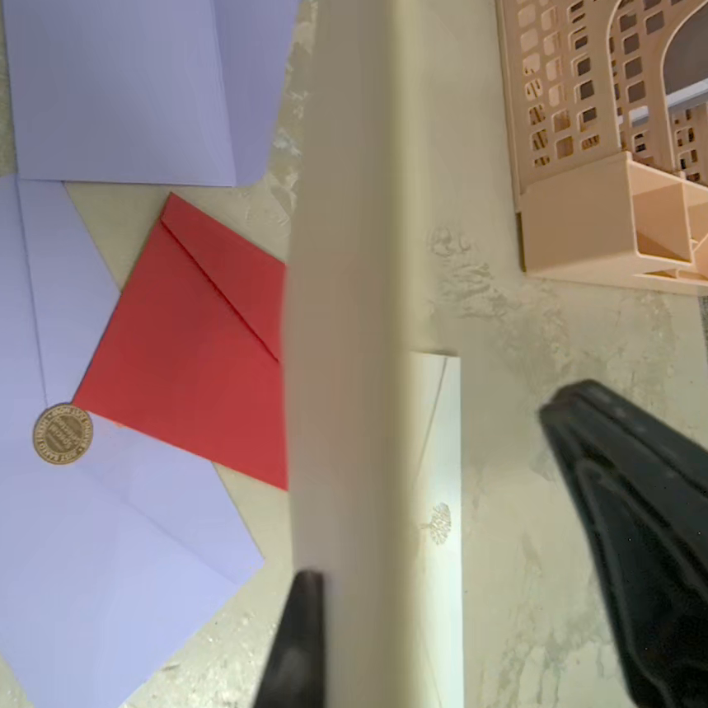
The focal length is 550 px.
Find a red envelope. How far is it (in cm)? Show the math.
Position in the image: (184, 372)
Endpoints: (178, 446), (265, 254)
Span in the image = sqrt((265 - 178)^2 + (446 - 254)^2) = 211 px
Actual span ≈ 10.6 cm
Distance = focal length * actual span / span in the image = 550 * 10.6 / 211 = 27.6 cm
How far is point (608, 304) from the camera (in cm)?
51.9
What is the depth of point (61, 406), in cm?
24.7
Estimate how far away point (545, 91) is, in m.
0.44
